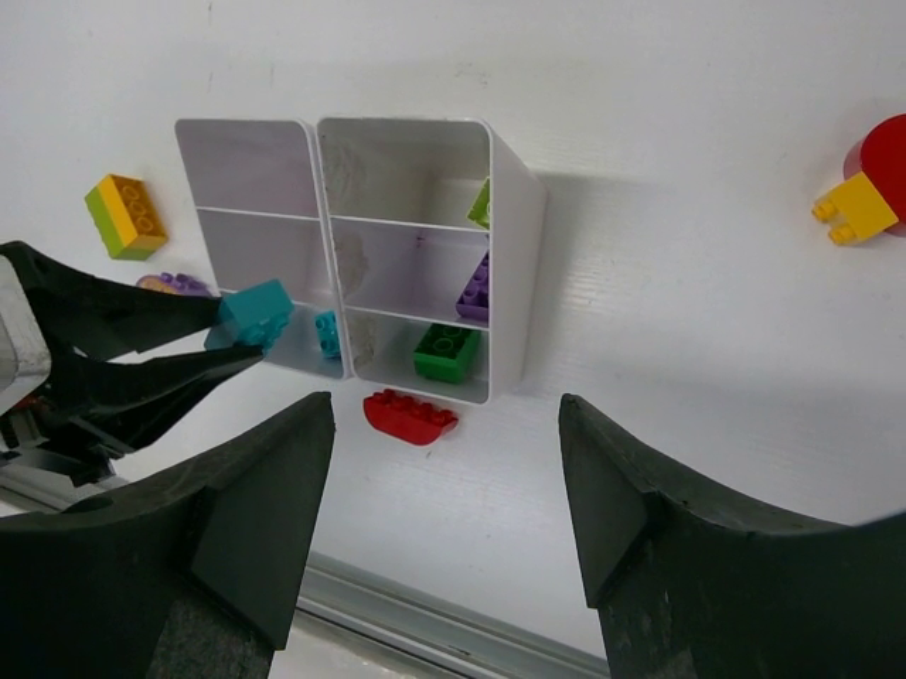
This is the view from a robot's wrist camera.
If the picture were reflected across its vertical centre line, is the yellow brick located at (x=854, y=208) then to the right or left of the green brick located at (x=445, y=352)?
(A) left (B) right
Answer: A
Would a person facing the camera see the purple brick located at (x=473, y=303) to the left of the yellow brick located at (x=854, y=208)?
(A) no (B) yes
Answer: A
